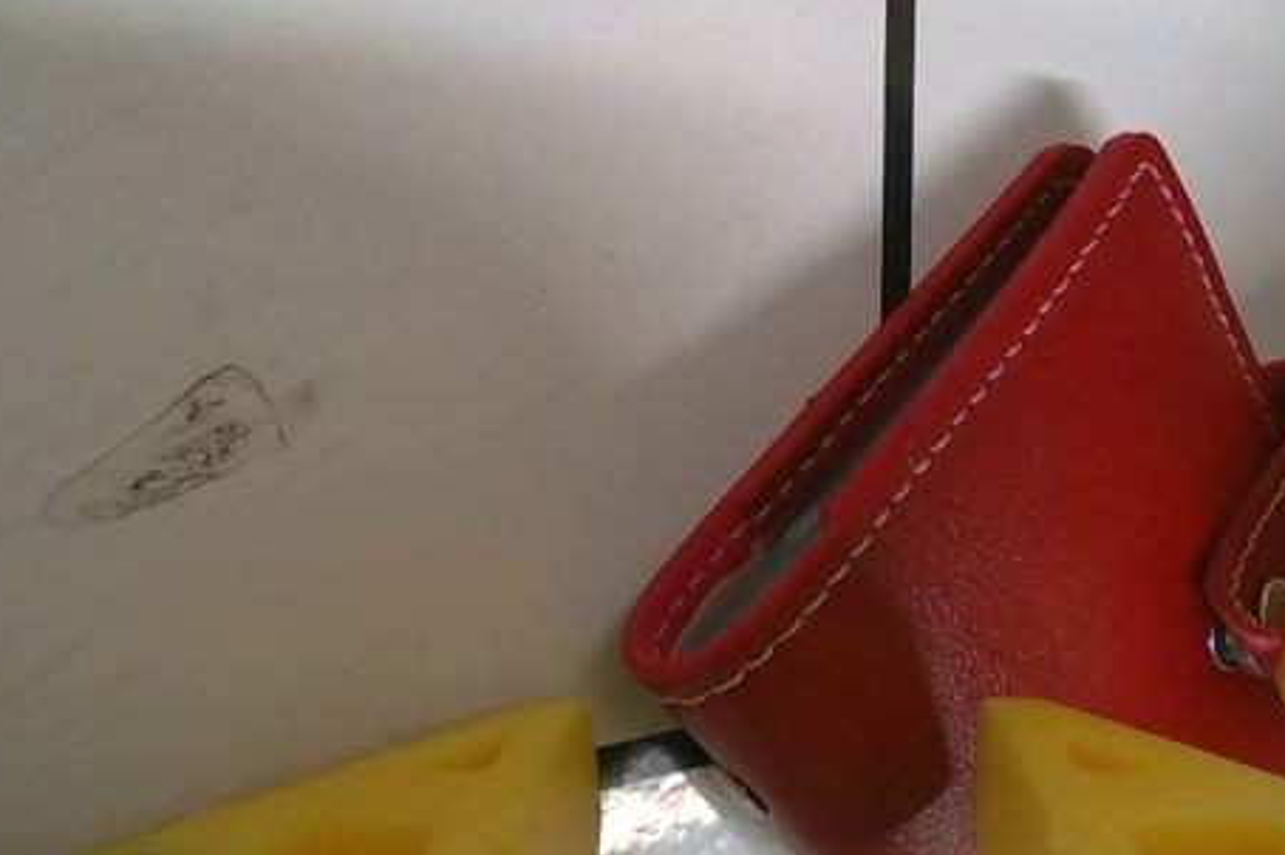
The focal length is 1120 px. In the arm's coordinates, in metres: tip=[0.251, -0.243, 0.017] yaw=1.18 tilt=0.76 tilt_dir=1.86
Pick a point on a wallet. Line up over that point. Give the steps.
Wallet: at (1057, 505)
Where the gripper would land: (784, 748)
Gap right in the picture ≈ 0.028 m
Gap up in the picture ≈ 0.018 m
Picture right, in the arm's axes = (cos(yaw), sin(yaw)) = (cos(1.18), sin(1.18)) = (0.381, 0.925)
Picture up, in the arm's axes = (-sin(yaw), cos(yaw)) = (-0.925, 0.381)
Move = gap right × picture right + gap up × picture up = 0.028 × (0.381, 0.925) + 0.018 × (-0.925, 0.381) = (-0.006, 0.033) m
Target = tip + move = (0.251, -0.243) + (-0.006, 0.033) = (0.245, -0.210) m
Length of the move = √((-0.006)² + 0.033²) = 0.034 m
Lined up to begin with (within 0.02 m)? 0.034 ≥ 0.02, so no
